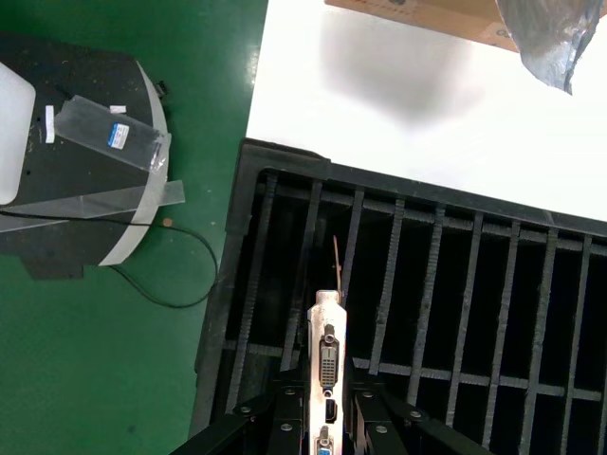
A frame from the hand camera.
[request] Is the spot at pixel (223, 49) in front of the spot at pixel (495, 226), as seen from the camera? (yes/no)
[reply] No.
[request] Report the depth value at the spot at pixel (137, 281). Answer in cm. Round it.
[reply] 108 cm.
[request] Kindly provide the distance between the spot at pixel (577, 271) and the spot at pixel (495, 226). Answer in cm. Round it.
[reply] 10 cm.
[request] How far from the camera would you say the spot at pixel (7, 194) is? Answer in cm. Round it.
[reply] 79 cm.
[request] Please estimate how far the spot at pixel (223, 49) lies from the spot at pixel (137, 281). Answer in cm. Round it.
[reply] 74 cm.
